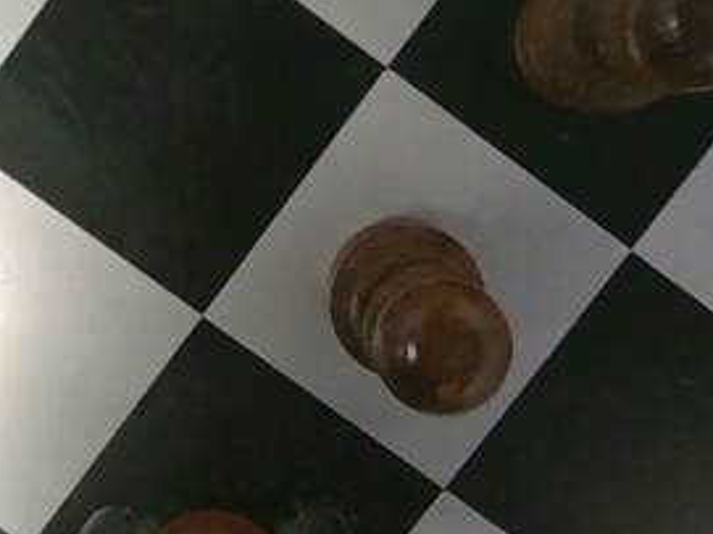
The spot at pixel (x=293, y=388) appears at a camera distance of 4.3 inches.
The estimated depth of the spot at pixel (x=188, y=306) from the camera is 4.2 inches.
The photo places the spot at pixel (x=59, y=269) at a depth of 4.1 inches.
The spot at pixel (x=293, y=388) and the spot at pixel (x=148, y=267) sit about 0.8 inches from each other.
Taking depth into account, the spot at pixel (x=72, y=180) and the spot at pixel (x=188, y=306) are 0.7 inches apart.
